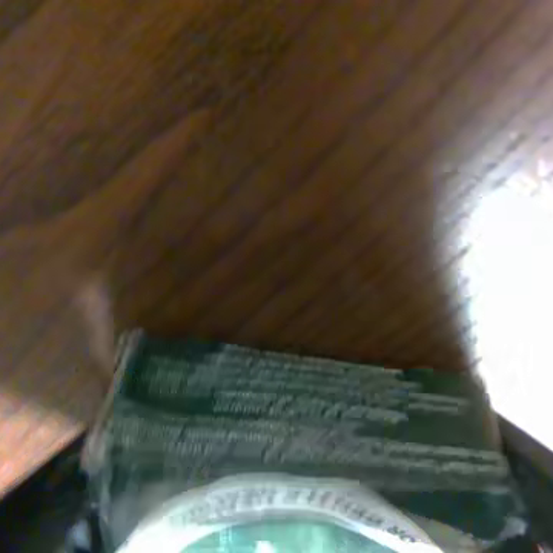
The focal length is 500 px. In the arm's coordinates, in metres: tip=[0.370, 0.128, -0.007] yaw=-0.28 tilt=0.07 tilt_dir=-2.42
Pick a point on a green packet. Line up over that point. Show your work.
Green packet: at (263, 452)
Going straight down, the gripper lands at: (281, 439)
Gap right in the image ≈ -0.002 m
Gap up in the image ≈ 0.023 m (measured parallel to the ground, though from here the point appears below the landing spot)
Image right, in the arm's axes = (cos(yaw), sin(yaw)) = (cos(-0.28), sin(-0.28)) = (0.961, -0.276)
Image up, in the arm's axes = (-sin(yaw), cos(yaw)) = (0.276, 0.961)
Move = gap right × image right + gap up × image up = -0.002 × (0.961, -0.276) + 0.023 × (0.276, 0.961) = (0.004, 0.023) m
Target = tip + move = (0.370, 0.128) + (0.004, 0.023) = (0.374, 0.151) m
Distance to move = √(0.004² + 0.023²) = 0.023 m
Lined up to begin with (within 0.02 m)? 0.023 ≥ 0.02, so no
